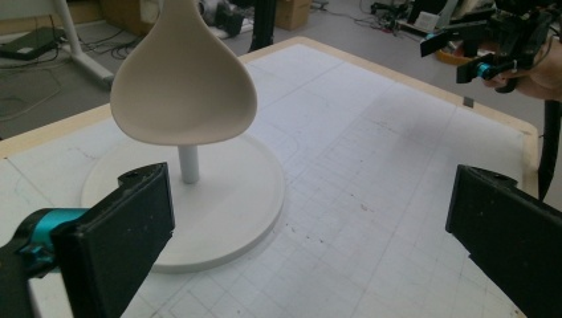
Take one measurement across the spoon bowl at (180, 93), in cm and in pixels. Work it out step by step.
Real span ≈ 9.8 cm
Opposite edges: (134, 138), (224, 44)
Span in the image = √((224 − 134)² + (138 − 44)²) = 130 px
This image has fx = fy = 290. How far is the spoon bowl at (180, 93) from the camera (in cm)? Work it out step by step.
Distance from the camera = focal length × real span / span in the image = 290 × 9.8 / 130 = 21.9 cm
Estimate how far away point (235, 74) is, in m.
0.211
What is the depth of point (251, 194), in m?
0.310
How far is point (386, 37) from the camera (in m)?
2.798
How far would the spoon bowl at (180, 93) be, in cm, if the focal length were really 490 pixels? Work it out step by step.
Distance from the camera = focal length × real span / span in the image = 490 × 9.8 / 130 = 36.9 cm
